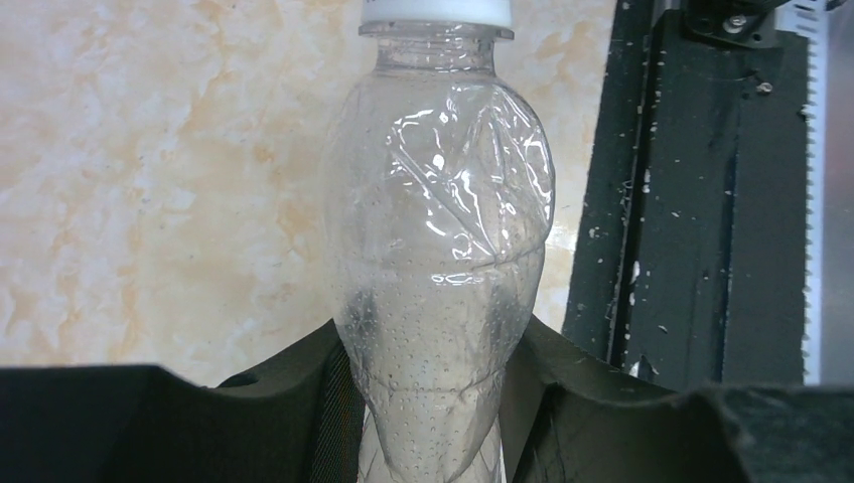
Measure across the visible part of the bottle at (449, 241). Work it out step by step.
True span ≈ 4.8 cm
Edge pixels: (326, 241), (544, 241)
Span in pixels = 544 - 326 = 218 px
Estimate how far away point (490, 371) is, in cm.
9.7
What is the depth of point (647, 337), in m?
0.270
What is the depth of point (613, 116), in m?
0.313
